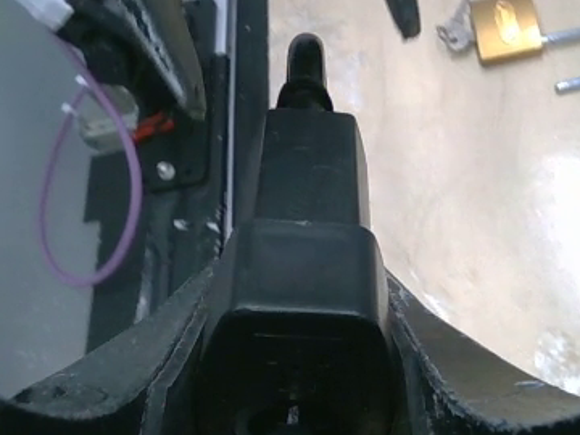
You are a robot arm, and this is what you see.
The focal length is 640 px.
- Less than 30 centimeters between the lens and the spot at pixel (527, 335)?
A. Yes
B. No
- B
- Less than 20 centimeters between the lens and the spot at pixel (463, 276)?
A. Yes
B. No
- B
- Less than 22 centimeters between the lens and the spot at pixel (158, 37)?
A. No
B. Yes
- B
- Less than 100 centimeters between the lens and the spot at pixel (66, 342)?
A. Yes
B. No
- A
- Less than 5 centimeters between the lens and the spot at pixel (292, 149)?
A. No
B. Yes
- A
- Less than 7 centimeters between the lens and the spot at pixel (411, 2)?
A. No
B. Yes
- A
